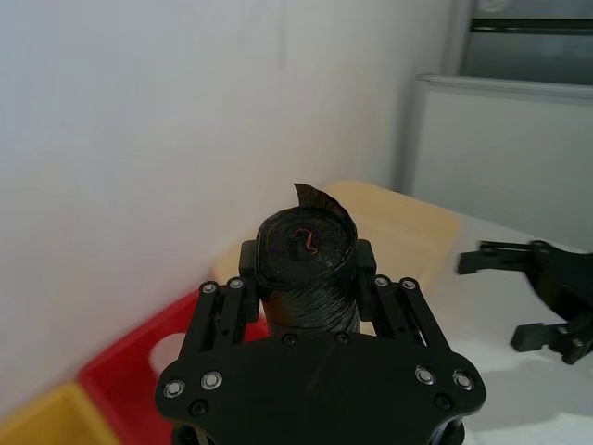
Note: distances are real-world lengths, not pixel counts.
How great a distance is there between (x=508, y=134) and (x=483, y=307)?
0.476 metres

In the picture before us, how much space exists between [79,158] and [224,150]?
0.612 ft

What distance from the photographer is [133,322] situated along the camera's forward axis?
17.37 inches

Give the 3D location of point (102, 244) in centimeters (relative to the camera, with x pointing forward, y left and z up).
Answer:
(37.7, 20.1, -2.1)

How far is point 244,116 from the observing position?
1.611ft

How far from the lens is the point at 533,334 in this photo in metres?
0.239

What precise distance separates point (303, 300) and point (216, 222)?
14.69 inches

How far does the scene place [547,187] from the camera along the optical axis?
85.1 cm

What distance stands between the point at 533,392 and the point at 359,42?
613 mm

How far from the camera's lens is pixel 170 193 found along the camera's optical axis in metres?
0.432

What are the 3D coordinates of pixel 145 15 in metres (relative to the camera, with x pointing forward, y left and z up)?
(0.339, 0.141, 0.196)

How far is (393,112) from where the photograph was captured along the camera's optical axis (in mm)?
884

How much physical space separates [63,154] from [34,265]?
0.104 metres

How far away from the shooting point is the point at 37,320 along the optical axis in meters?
0.340

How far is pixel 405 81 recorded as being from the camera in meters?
0.883

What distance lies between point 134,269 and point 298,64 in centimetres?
37.1

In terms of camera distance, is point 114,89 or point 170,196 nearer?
point 114,89

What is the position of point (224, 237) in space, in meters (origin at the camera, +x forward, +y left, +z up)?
(0.537, 0.104, -0.020)

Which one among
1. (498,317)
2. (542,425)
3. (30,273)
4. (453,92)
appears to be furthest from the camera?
(453,92)

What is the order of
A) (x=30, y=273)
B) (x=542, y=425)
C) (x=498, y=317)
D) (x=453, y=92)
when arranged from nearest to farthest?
(x=30, y=273), (x=542, y=425), (x=498, y=317), (x=453, y=92)

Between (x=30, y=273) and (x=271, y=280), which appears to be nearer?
(x=271, y=280)

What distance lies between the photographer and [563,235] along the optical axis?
2.864ft

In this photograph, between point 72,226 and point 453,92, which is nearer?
point 72,226
